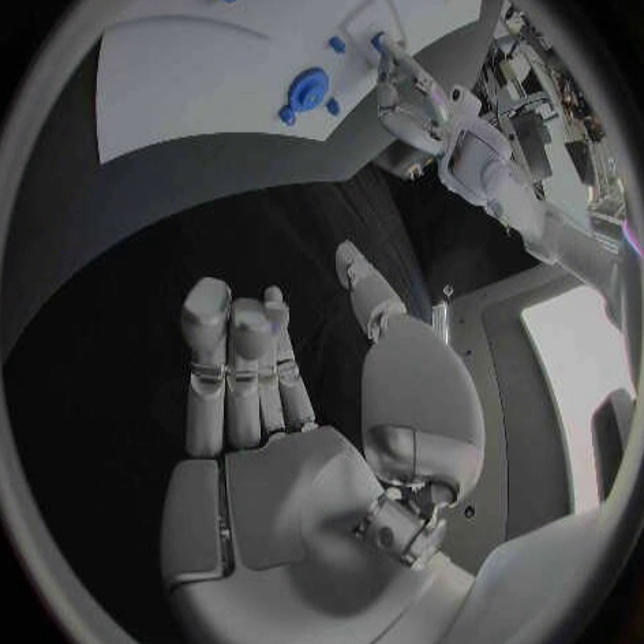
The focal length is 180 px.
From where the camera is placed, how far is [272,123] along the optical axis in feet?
0.674

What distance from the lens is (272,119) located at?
0.198m

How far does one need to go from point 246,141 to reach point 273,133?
4.7 cm

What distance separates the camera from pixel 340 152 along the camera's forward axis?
45.2cm

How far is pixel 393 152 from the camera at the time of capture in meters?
1.256

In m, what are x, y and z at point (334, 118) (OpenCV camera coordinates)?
(0.027, -0.320, 0.276)

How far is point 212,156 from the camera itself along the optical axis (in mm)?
188

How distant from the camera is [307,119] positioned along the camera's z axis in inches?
9.49

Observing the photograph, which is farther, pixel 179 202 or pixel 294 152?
pixel 294 152

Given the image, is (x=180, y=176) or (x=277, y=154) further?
(x=277, y=154)

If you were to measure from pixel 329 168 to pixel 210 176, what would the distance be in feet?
1.392

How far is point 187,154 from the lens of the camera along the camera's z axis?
15.4 cm

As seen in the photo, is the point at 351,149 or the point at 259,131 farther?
the point at 351,149

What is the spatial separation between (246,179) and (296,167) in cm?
15.0

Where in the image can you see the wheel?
(313, 96)

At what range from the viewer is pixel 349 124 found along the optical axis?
33.3cm

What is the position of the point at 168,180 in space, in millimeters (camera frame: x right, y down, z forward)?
(-199, -148, 161)

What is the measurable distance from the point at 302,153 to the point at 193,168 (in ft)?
0.827
